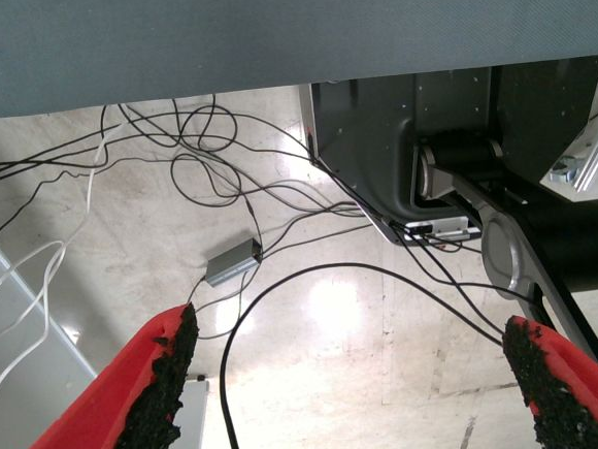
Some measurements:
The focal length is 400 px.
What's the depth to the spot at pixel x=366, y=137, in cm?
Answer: around 94.8 centimeters
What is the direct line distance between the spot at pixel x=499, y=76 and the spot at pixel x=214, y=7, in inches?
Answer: around 35.1 inches
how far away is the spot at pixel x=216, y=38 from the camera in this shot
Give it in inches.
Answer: around 8.3 inches
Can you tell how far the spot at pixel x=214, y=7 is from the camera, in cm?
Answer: around 20.1 centimeters
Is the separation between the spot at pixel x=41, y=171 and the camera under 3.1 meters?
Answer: yes
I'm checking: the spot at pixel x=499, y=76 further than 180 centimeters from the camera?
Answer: no
